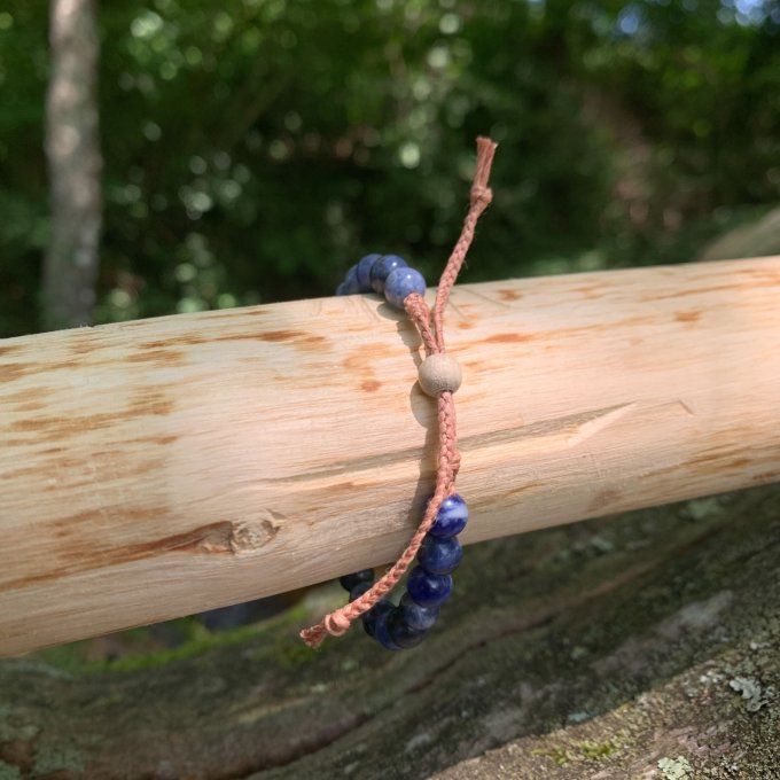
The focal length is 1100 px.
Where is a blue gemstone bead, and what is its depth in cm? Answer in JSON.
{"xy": [428, 587], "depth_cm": 20.1}
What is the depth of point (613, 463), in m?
0.207
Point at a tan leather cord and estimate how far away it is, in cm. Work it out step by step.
Pixel: (445, 410)
Edges: (342, 633), (493, 145)
Apparent size = sqrt((493 - 342)**2 + (633 - 145)**2) = 511 px
Physical size ~ 8.9 cm
Distance from the camera = focal length * physical size / apparent size = 1100 * 8.9 / 511 = 19.2 cm
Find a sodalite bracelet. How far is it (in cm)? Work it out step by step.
Pixel: (445, 499)
Edges: (394, 647), (480, 138)
Apparent size = sqrt((480 - 394)**2 + (647 - 138)**2) = 516 px
Physical size ~ 9.4 cm
Distance from the camera = focal length * physical size / apparent size = 1100 * 9.4 / 516 = 20.0 cm
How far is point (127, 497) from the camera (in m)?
0.176
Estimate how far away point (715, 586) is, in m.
0.249
